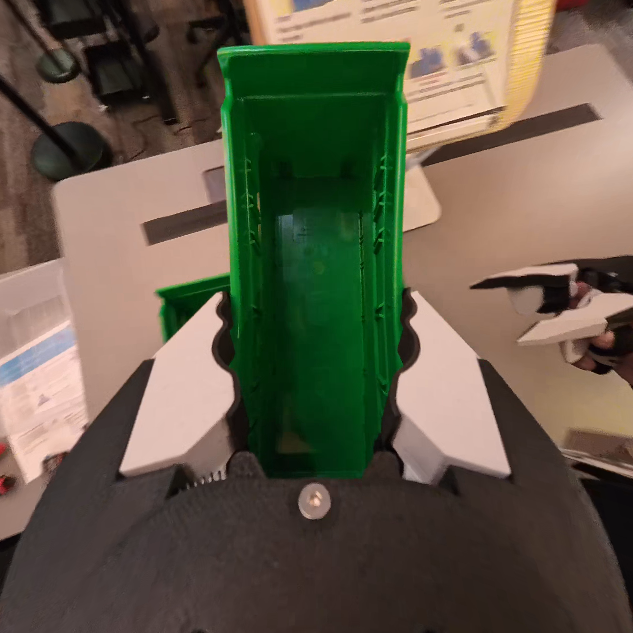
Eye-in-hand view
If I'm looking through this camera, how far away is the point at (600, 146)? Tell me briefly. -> In this image, the depth of the point at (600, 146) is roughly 0.548m.
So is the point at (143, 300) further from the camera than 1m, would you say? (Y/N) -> N
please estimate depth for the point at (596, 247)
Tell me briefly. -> Measured from the camera, the point at (596, 247) is 0.496m away.
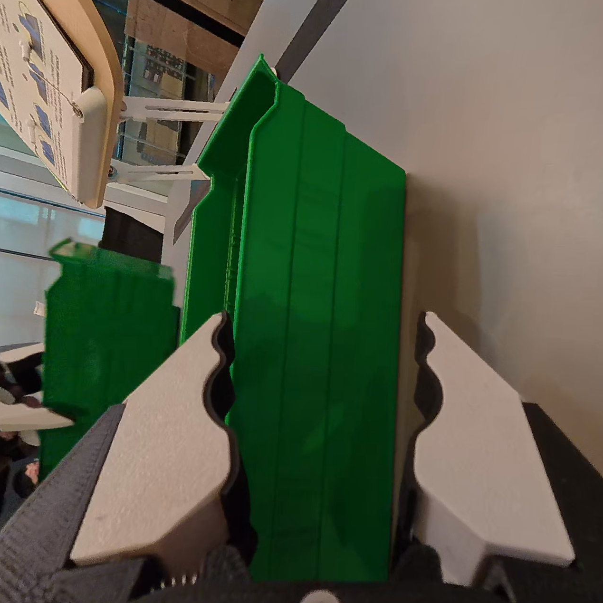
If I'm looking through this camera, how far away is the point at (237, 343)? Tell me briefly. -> In this image, the depth of the point at (237, 343) is roughly 0.148m.
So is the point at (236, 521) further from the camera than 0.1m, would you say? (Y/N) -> N
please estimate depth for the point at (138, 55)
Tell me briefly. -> Measured from the camera, the point at (138, 55) is 5.549m away.
